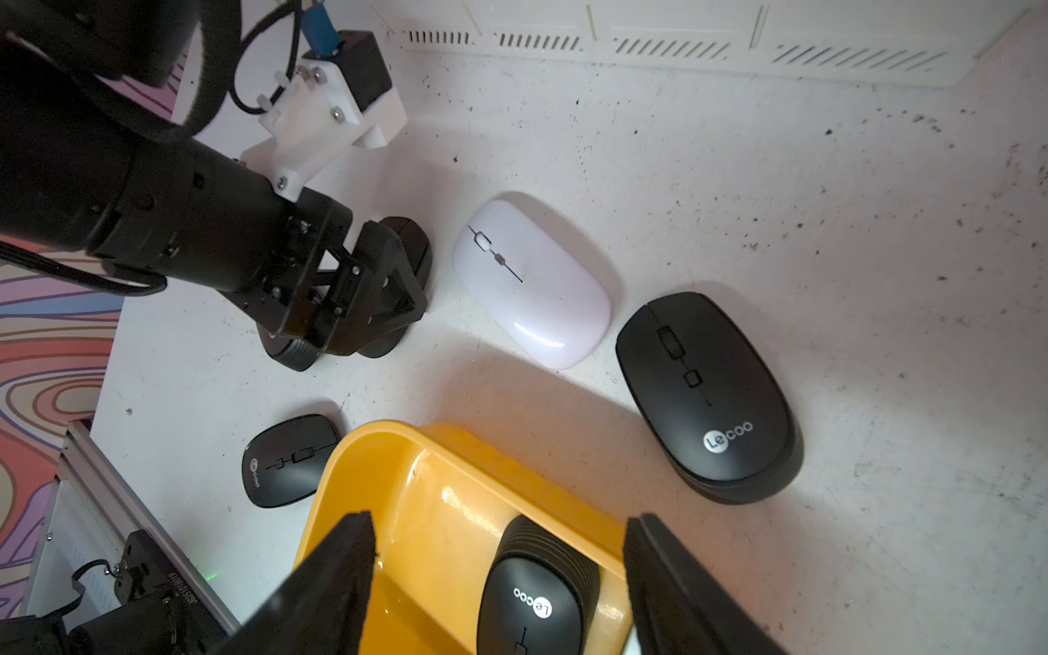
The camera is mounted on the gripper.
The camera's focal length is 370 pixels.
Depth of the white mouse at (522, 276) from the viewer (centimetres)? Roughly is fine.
22 centimetres, roughly.

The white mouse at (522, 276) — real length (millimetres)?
Somewhere around 109 millimetres.

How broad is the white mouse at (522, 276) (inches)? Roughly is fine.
Just about 2 inches.

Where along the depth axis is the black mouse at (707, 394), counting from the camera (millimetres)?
170 millimetres or so.

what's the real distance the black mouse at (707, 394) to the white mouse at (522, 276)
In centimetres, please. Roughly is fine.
Around 11 centimetres, point to point.

